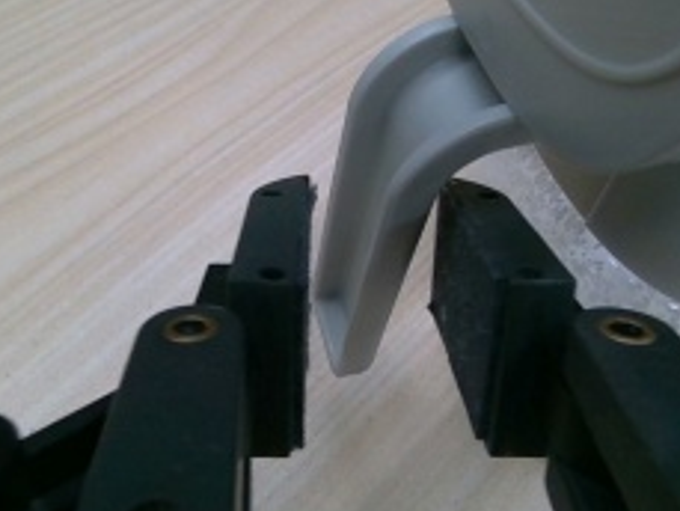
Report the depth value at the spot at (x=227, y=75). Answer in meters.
Maybe 0.22 m.

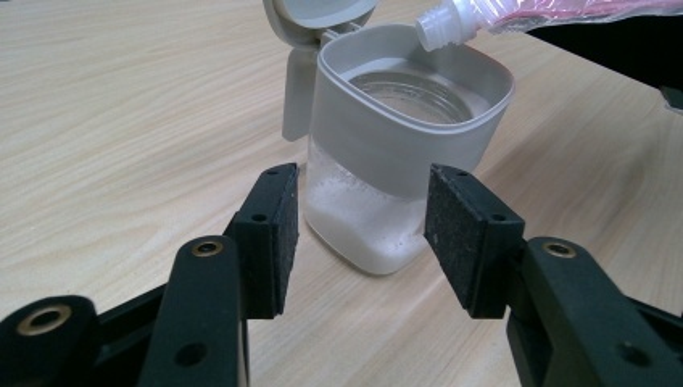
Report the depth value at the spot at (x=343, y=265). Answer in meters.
Maybe 0.20 m.

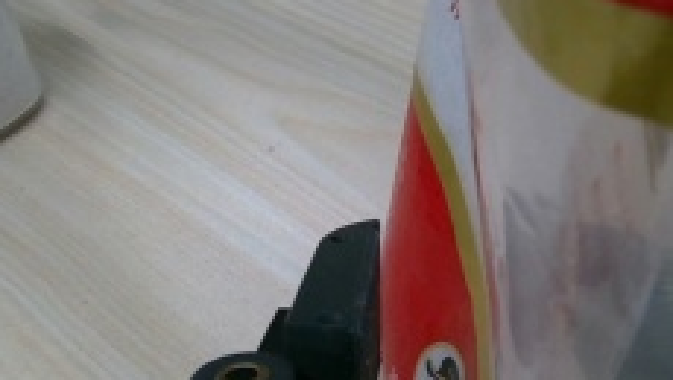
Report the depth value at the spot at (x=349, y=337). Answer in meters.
Maybe 0.07 m.

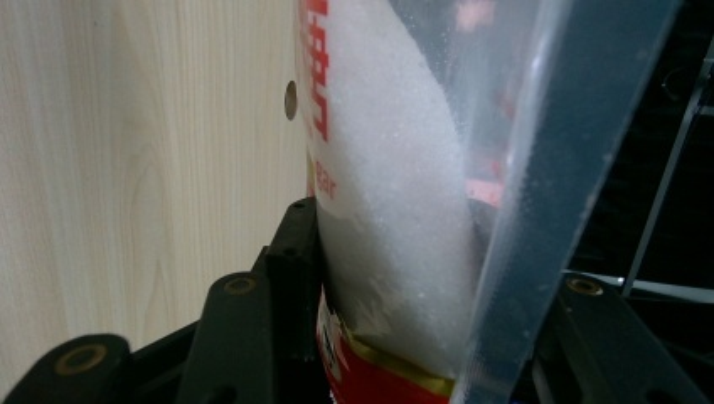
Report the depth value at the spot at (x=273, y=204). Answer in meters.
Maybe 0.46 m.

